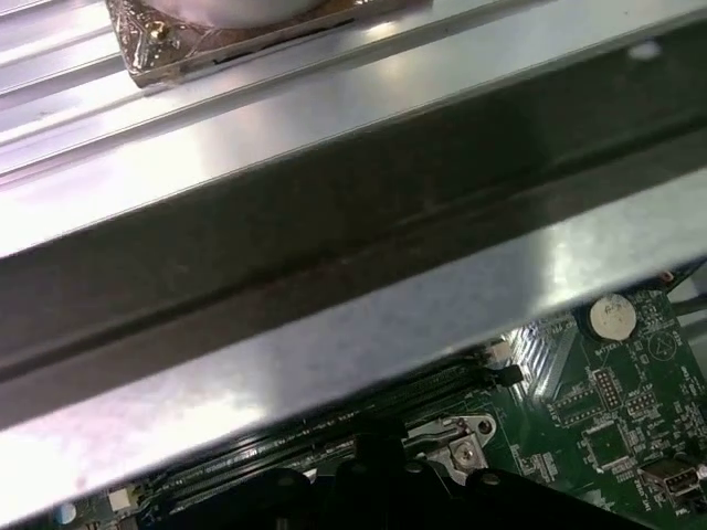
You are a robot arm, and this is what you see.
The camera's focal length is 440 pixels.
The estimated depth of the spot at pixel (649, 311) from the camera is 189 millimeters.
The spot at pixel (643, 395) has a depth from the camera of 185 millimeters.
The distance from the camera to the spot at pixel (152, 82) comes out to 218 millimeters.
